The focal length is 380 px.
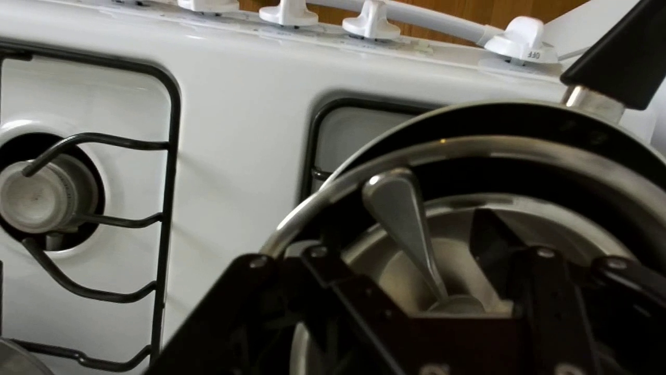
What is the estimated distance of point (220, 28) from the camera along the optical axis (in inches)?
11.71

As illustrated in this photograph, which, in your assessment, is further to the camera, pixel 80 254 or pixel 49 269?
pixel 80 254

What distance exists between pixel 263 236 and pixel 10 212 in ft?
0.678

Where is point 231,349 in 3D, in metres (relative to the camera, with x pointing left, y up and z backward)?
(0.023, -0.036, -0.085)

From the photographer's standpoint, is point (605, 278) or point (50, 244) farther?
point (50, 244)

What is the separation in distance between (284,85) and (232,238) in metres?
0.124

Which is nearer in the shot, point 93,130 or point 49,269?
point 49,269

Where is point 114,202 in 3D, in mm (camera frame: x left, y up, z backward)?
(186, -11, -321)

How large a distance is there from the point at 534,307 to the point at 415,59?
0.802 ft

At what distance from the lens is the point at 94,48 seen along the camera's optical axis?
0.279 metres

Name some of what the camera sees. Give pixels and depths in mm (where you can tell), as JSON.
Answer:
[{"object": "stove", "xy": [239, 155], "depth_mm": 289}, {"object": "spoon", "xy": [403, 219], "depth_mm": 155}, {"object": "steel pot", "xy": [500, 144]}]

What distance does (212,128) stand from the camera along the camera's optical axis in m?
0.287

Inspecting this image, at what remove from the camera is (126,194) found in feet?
1.044

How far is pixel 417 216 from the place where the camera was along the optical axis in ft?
0.504

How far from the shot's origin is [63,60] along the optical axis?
0.959ft

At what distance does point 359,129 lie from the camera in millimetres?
290

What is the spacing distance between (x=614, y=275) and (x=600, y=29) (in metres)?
0.544

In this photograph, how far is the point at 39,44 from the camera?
281mm
